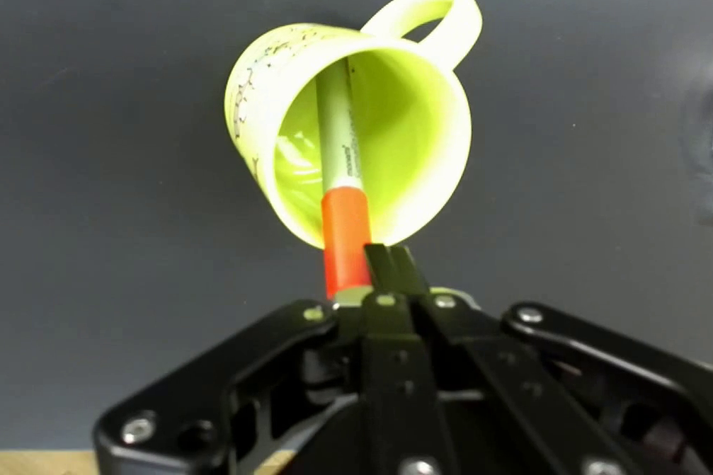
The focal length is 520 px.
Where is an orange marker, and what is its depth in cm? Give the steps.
Location: (344, 203)
Endpoints: (322, 179), (361, 177)
Size in the image = sqrt((361 - 322)^2 + (179 - 177)^2) = 39 px
Physical size ≈ 1.5 cm
Distance from the camera = focal length * physical size / size in the image = 520 * 1.5 / 39 = 20.0 cm
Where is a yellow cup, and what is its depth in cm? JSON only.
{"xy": [410, 104], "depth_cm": 22.8}
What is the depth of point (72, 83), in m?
0.245
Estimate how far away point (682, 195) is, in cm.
39.8
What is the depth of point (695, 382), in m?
0.097
